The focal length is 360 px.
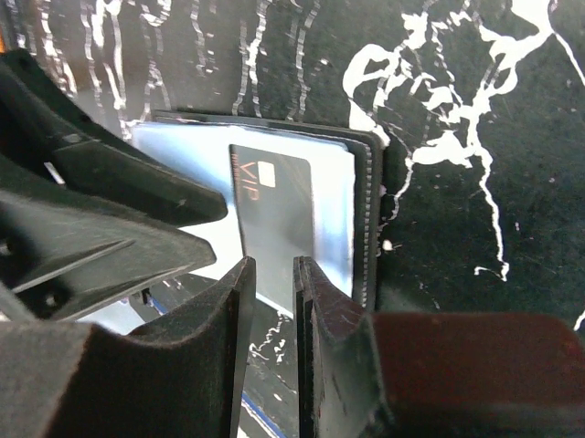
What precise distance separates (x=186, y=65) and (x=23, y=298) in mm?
136

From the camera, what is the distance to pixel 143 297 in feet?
1.279

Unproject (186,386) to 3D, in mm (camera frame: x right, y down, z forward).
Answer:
(-16, 25, 54)

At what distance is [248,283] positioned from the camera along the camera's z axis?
12.2cm

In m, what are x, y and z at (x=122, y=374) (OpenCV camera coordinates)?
(-0.019, 0.017, 0.039)

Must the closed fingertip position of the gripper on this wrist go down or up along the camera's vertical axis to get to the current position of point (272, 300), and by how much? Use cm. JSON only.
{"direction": "down", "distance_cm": 2.7}

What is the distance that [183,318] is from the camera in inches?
3.29

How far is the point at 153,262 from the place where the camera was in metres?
0.156

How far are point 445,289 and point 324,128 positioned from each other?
7.8cm

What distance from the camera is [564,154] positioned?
0.312ft

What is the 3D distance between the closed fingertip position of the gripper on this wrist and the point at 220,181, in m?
0.059

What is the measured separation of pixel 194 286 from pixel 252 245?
124 millimetres

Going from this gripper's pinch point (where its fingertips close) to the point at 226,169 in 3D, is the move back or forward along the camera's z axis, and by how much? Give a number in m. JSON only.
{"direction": "forward", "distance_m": 0.029}

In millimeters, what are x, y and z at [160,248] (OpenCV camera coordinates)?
(-56, 11, 152)

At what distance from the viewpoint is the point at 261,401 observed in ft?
0.953

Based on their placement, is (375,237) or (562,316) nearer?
(562,316)

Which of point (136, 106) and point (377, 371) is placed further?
point (136, 106)

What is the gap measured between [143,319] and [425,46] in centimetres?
42.8

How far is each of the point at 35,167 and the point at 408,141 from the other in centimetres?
16.8

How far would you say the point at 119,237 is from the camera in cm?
14.7

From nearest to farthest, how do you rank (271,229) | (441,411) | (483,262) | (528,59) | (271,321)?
1. (441,411)
2. (528,59)
3. (483,262)
4. (271,229)
5. (271,321)

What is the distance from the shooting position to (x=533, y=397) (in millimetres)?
30

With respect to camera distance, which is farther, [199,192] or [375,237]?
[199,192]

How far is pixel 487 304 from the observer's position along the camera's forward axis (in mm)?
125

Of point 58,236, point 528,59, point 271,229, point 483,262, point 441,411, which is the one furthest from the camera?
point 271,229

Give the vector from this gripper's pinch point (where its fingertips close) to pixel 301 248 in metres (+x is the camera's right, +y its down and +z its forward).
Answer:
(0.012, -0.005, 0.016)

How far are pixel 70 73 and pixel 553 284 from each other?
36.5 cm
